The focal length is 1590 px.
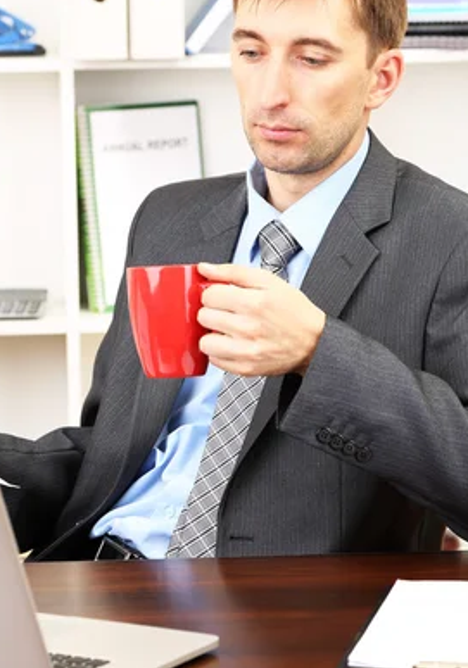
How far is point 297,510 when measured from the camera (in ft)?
5.69

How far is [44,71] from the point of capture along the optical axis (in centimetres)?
304

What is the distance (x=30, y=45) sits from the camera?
9.84 ft

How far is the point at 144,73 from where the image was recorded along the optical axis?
3199mm

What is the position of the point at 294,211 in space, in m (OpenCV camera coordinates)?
(0.07, -0.15, 1.89)

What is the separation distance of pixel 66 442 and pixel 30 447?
2.9 inches

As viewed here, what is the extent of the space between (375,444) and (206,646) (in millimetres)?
342

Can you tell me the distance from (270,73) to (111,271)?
1251 mm

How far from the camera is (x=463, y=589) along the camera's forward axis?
1430 millimetres

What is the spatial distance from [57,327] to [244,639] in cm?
175

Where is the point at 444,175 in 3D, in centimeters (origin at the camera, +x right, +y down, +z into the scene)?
(44, -33, 329)

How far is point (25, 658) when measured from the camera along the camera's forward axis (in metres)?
1.13

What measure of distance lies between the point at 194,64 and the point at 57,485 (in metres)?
1.24

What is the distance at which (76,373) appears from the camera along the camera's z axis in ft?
9.94

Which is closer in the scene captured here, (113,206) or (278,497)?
(278,497)

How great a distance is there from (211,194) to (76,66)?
0.96 meters

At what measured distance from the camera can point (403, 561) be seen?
5.09 feet

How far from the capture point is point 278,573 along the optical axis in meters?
1.51

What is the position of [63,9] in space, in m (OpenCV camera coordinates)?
(-0.31, -0.60, 2.91)

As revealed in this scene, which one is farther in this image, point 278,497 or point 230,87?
point 230,87

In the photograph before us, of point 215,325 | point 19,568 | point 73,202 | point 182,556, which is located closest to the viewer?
point 19,568

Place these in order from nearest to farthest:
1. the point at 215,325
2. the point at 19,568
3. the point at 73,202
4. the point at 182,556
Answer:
the point at 19,568
the point at 215,325
the point at 182,556
the point at 73,202

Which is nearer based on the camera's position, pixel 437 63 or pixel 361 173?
pixel 361 173
